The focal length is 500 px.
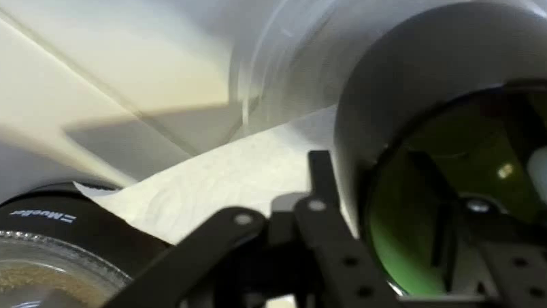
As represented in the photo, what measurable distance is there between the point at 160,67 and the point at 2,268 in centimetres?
13.3

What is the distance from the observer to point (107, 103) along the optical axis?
27.6cm

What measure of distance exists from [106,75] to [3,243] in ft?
0.325

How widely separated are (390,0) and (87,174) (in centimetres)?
19.8

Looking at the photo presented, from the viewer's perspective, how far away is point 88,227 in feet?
0.853

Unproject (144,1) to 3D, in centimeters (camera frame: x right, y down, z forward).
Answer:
(-6.4, -7.6, 24.7)

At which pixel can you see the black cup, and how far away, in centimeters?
(467, 47), 15.8 centimeters

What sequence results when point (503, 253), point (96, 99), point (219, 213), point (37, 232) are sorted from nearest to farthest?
point (503, 253) < point (219, 213) < point (37, 232) < point (96, 99)

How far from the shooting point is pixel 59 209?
26.7cm

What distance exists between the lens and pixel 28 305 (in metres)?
0.277

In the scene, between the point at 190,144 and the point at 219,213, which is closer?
the point at 219,213

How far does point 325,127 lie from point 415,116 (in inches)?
4.42

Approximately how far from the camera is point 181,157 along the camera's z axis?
28.6 centimetres

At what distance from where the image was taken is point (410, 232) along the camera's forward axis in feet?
0.540

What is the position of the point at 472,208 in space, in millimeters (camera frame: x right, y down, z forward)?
(50, 14, 126)

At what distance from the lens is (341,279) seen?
0.304 feet

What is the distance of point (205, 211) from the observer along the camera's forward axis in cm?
27.2

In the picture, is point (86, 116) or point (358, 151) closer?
point (358, 151)
